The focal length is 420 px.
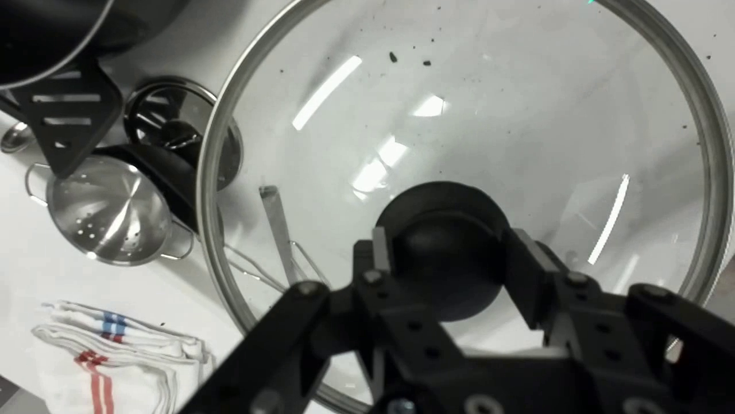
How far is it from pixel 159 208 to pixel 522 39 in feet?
0.925

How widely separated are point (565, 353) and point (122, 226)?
1.092 feet

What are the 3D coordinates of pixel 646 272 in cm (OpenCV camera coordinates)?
(21.4, 4.9, 32.2)

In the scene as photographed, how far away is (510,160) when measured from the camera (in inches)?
12.15

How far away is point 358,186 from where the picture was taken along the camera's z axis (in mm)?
339

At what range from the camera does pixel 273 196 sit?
356 mm

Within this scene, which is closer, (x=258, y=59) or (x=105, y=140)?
(x=258, y=59)

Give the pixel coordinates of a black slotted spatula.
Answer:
(69, 109)

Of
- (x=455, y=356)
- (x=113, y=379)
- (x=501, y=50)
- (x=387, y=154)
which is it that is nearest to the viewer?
(x=455, y=356)

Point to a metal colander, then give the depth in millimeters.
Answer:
(109, 213), 327 millimeters

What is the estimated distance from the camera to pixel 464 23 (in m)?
0.271

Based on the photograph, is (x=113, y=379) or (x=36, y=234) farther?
(x=113, y=379)

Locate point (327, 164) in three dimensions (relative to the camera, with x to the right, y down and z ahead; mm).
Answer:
(-32, -35, 333)

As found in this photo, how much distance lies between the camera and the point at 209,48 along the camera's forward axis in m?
0.304

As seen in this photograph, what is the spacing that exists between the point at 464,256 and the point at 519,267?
2.2 cm

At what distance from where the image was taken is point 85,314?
471mm

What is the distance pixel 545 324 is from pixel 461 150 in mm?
193

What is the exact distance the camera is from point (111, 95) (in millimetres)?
282

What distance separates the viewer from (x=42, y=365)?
1.698ft
